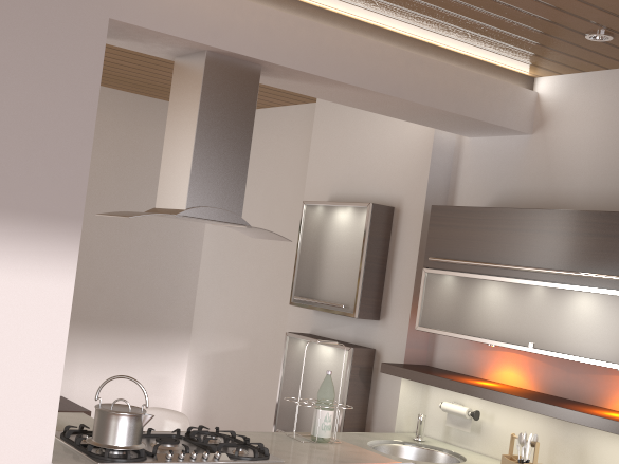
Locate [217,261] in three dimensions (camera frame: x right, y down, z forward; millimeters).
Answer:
(-651, 210, 6606)

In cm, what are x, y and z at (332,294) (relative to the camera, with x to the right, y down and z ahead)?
(12, 33, 500)

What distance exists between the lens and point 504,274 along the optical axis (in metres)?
4.06

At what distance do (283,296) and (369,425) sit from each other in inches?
50.9

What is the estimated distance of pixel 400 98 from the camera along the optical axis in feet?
13.0

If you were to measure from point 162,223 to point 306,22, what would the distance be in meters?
3.20

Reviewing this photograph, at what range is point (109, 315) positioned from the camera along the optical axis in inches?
252

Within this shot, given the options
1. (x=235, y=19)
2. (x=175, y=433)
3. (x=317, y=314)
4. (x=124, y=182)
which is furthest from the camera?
(x=124, y=182)

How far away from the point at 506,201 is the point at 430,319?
68 centimetres

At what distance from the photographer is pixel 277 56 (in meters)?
3.59

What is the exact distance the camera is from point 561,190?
14.0 feet

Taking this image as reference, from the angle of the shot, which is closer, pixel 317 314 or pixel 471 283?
pixel 471 283

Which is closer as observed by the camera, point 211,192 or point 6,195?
point 6,195

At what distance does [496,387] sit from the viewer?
417 centimetres

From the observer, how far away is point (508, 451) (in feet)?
14.1

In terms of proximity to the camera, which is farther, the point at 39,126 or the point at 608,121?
the point at 608,121

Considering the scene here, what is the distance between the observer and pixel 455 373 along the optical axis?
456cm

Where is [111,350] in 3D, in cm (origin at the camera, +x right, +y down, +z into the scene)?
(-137, 82, 641)

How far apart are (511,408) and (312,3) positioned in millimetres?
2036

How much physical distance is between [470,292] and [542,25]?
3.99ft

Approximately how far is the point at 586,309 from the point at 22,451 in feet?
7.15

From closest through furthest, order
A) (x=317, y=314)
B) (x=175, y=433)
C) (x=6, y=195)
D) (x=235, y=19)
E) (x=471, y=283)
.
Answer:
(x=6, y=195), (x=235, y=19), (x=175, y=433), (x=471, y=283), (x=317, y=314)

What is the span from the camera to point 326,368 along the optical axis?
496cm
